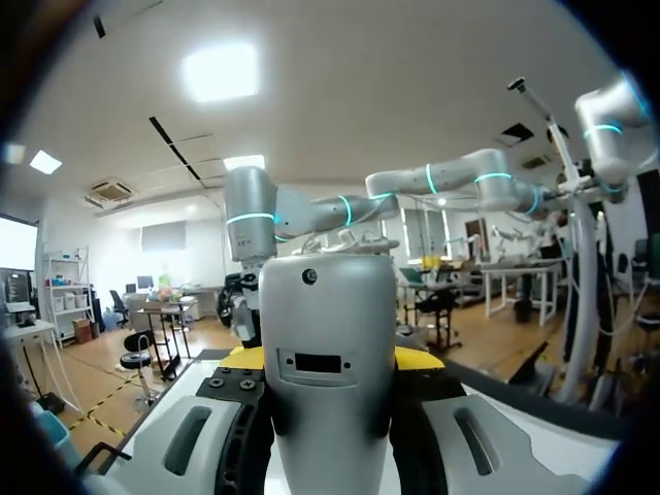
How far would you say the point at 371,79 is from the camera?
151.9cm

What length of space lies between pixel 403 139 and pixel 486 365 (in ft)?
9.46

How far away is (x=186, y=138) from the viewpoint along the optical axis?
187.6 cm

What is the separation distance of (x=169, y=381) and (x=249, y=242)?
214.7 centimetres

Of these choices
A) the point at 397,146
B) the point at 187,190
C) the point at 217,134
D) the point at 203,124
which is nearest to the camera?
the point at 203,124

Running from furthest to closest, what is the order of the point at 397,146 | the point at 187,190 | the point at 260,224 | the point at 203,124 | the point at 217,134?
the point at 187,190
the point at 397,146
the point at 217,134
the point at 203,124
the point at 260,224

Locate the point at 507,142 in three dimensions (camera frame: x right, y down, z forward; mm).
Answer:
(2809, -1833, 2363)

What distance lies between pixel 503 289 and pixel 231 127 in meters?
4.58

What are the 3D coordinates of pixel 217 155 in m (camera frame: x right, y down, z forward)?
(-1.623, -1.376, 2.460)

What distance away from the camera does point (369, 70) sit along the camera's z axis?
1.39 metres

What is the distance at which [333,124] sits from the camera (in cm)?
225.1

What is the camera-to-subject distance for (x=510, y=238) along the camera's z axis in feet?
9.34

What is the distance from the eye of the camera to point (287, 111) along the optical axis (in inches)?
75.42

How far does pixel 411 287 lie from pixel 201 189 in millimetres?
3848

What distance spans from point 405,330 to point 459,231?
390.0 centimetres

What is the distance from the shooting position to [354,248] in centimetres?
166.4

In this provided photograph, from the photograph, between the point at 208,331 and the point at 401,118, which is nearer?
the point at 401,118

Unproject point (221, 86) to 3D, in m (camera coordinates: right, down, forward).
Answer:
(-0.970, -1.440, 1.246)

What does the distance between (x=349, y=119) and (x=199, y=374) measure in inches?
102.71

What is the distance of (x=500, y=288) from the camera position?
3.71 m

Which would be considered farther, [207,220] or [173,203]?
[207,220]

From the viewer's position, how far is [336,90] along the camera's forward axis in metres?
1.66
